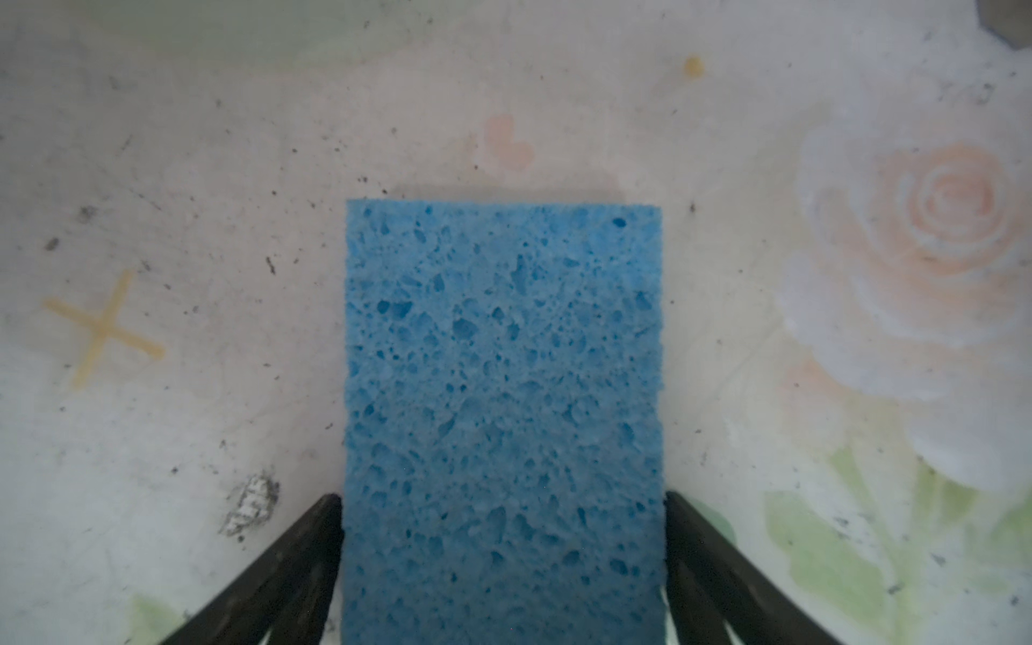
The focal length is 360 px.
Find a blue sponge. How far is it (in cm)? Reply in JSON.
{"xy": [503, 485], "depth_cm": 8.3}
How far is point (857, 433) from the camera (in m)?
0.105
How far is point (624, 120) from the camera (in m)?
0.105
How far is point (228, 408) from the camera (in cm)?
9.8
